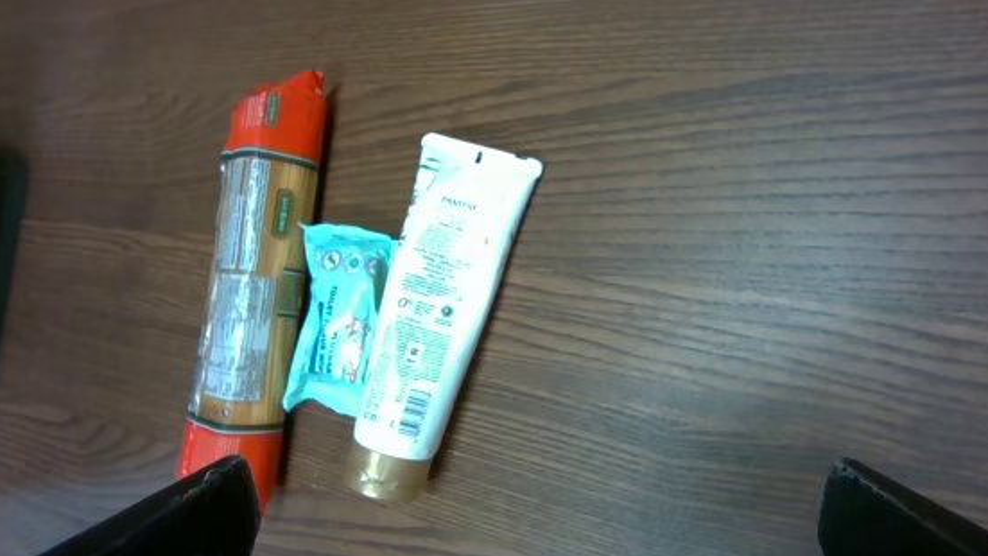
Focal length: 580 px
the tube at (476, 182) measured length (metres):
0.211
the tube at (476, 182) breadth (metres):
0.058
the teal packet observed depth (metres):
0.373
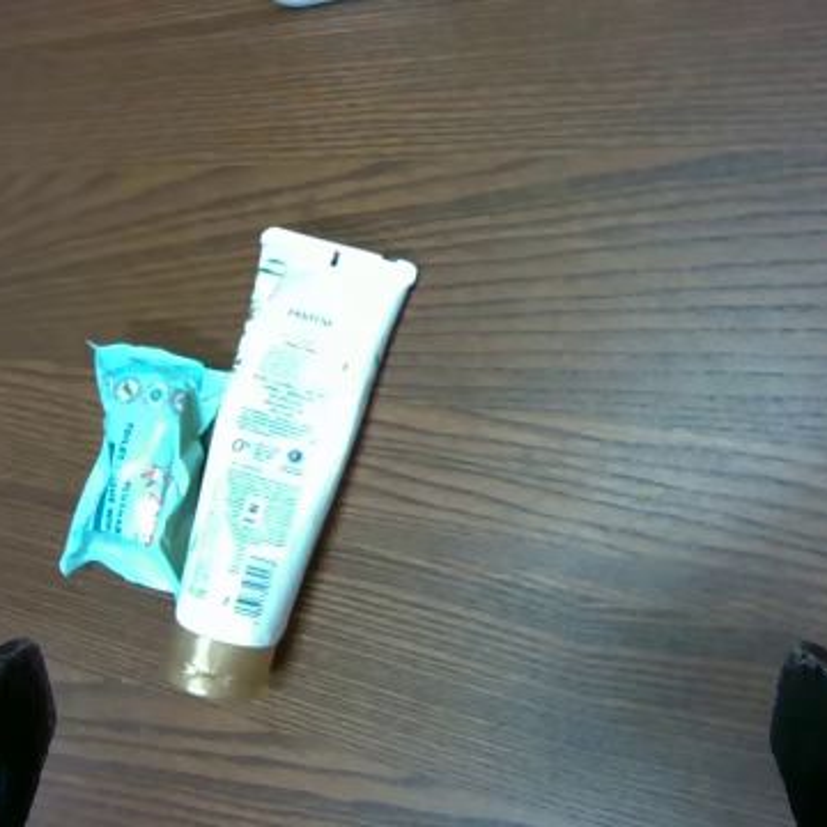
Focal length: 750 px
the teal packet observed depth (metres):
0.371
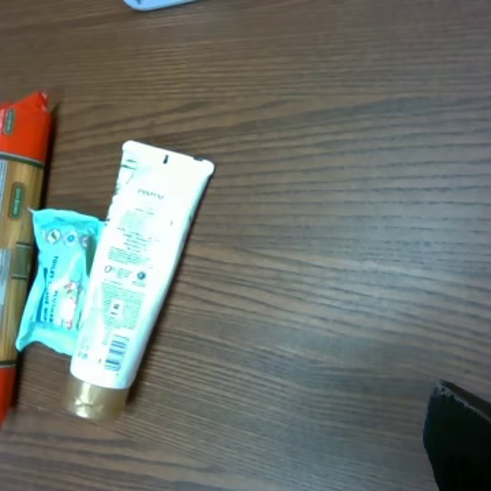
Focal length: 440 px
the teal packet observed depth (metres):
0.374
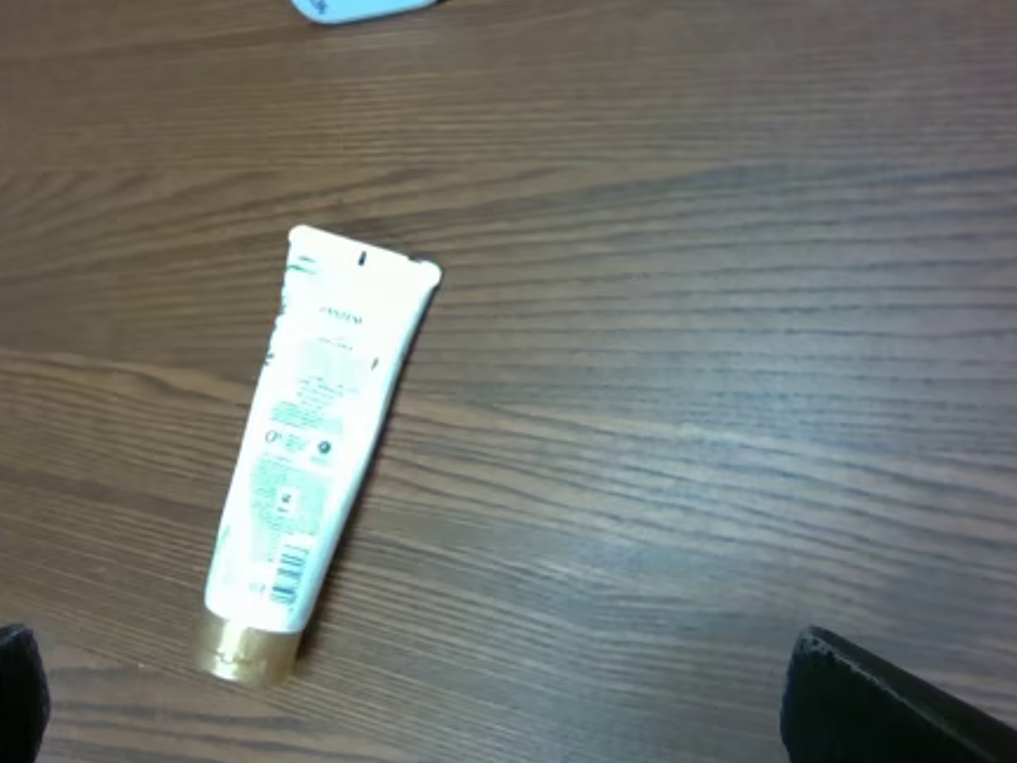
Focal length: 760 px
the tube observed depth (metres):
0.374
